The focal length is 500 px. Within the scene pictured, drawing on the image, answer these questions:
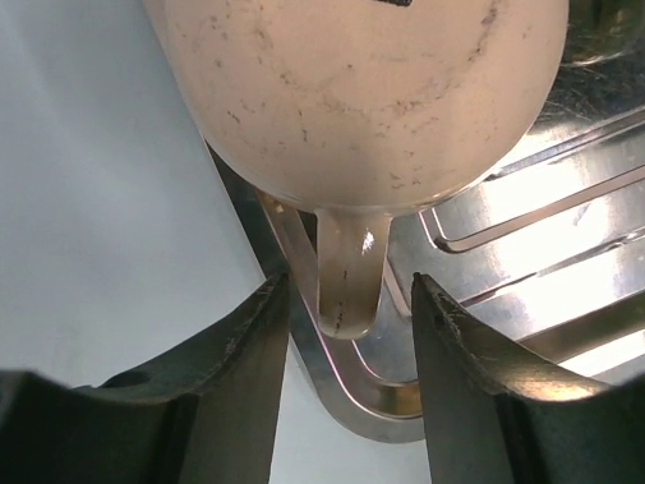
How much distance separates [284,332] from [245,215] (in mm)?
60

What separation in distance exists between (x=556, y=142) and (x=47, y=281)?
20.1 centimetres

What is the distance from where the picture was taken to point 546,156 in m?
0.183

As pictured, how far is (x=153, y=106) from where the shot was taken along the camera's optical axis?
0.183 m

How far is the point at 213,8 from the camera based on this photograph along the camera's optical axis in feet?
0.312

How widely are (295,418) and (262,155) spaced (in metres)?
0.135

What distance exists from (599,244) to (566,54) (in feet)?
0.244

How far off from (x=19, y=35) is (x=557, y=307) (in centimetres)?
22.3

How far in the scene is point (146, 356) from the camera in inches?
7.99

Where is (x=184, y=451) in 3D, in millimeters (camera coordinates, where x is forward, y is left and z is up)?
(61, 16, -25)

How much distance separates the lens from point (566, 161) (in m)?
0.183

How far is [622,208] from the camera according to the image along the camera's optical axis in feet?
0.610

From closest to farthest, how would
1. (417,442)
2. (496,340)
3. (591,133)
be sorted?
1. (496,340)
2. (591,133)
3. (417,442)

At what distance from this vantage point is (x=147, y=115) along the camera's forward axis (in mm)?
184

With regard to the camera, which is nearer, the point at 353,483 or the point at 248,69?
the point at 248,69

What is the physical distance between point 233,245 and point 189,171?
32mm

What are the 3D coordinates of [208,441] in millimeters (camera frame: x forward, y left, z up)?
(71, 16, -27)

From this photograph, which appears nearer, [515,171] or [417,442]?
[515,171]

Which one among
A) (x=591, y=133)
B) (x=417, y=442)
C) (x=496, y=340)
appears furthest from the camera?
(x=417, y=442)

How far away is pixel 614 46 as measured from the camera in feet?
0.575

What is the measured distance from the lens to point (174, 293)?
197mm

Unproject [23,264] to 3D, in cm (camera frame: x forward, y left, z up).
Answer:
(19.6, 11.3, -0.9)
